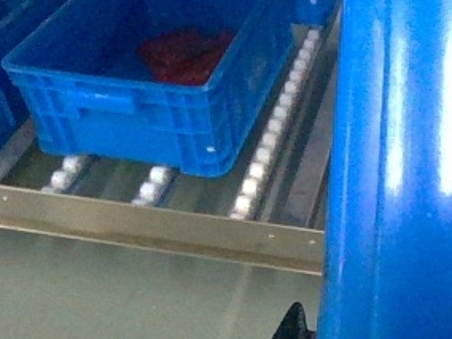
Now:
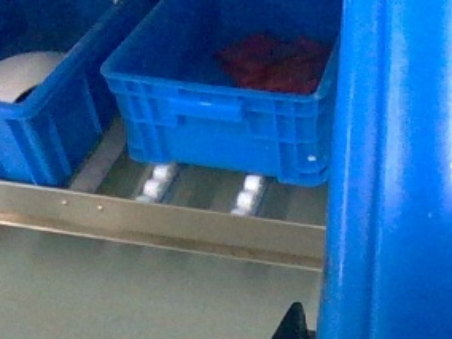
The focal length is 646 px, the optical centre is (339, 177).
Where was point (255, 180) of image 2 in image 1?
[160, 171]
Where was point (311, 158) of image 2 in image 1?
[209, 149]
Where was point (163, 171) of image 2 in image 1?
[72, 162]
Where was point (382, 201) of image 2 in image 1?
moved
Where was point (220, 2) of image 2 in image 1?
out of view
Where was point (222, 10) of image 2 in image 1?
[147, 5]
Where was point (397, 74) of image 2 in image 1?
moved
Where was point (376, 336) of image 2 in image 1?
on the gripper
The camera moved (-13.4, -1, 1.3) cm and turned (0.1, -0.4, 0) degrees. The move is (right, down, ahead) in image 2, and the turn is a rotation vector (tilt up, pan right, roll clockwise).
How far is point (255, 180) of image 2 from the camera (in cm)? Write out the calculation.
In image 1: (160, 171)
Lens distortion: small
Without the rotation = (160, 171) rotated by (-0.1, 0.4, 0) degrees = (165, 172)
Disparity in x = 165 - 255 = -90 px
Pixels from centre = 165 - 339 = -174 px
Depth = (focal length · move right - pixels from centre · move ahead) / disparity = (646 · (-13.4) - (-174) · 1.3) / (-90) = (-8656.4 - (-226.2)) / (-90) = -8430.2 / (-90) = 93.7 cm
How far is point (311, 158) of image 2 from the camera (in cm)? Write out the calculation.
In image 1: (209, 149)
Lens distortion: small
Without the rotation = (209, 149) rotated by (-0.1, 0.4, 0) degrees = (214, 150)
Disparity in x = 214 - 311 = -97 px
Pixels from centre = 214 - 339 = -125 px
Depth = (focal length · move right - pixels from centre · move ahead) / disparity = (646 · (-13.4) - (-125) · 1.3) / (-97) = (-8656.4 - (-162.5)) / (-97) = -8493.9 / (-97) = 87.6 cm
